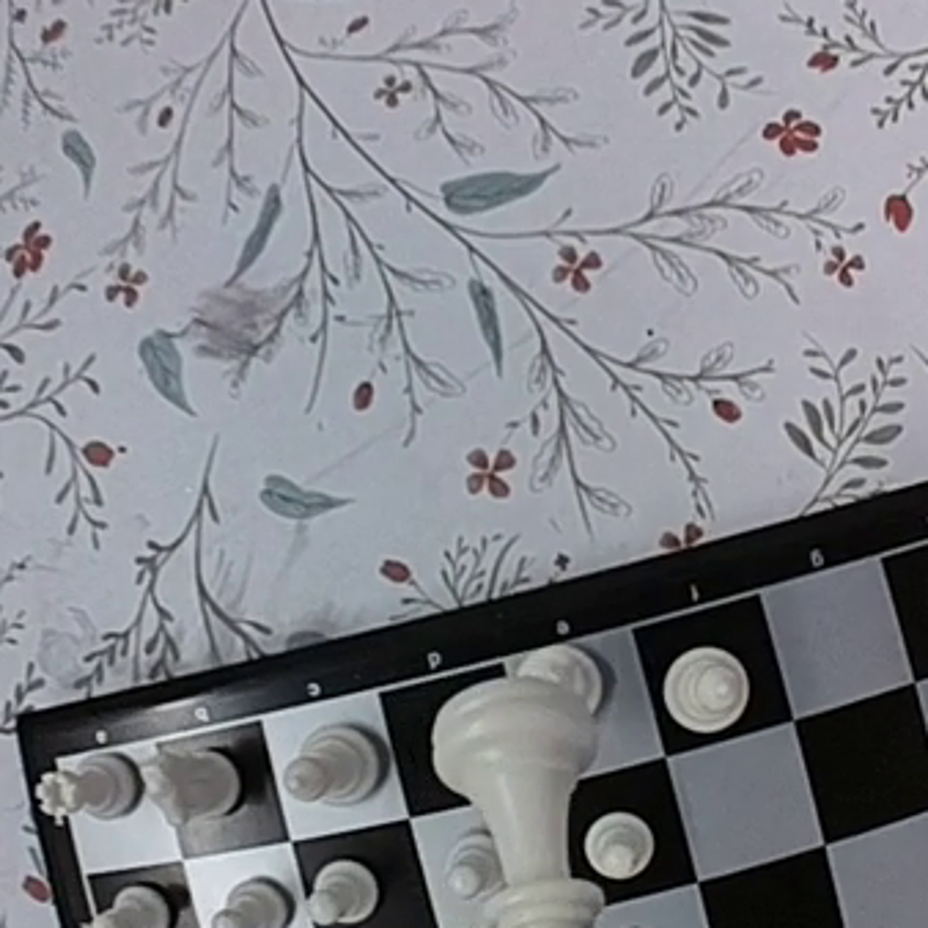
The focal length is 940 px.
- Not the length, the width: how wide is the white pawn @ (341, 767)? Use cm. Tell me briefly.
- The white pawn @ (341, 767) measures 2.3 centimeters across.
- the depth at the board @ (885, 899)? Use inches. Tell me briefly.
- The estimated depth of the board @ (885, 899) from the camera is 7.9 inches.
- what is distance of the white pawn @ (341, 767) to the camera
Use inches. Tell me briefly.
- In this image, the depth of the white pawn @ (341, 767) is roughly 8.3 inches.
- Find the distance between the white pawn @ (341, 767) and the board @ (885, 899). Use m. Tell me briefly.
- Going straight from the white pawn @ (341, 767) to the board @ (885, 899) covers 0.134 meters.
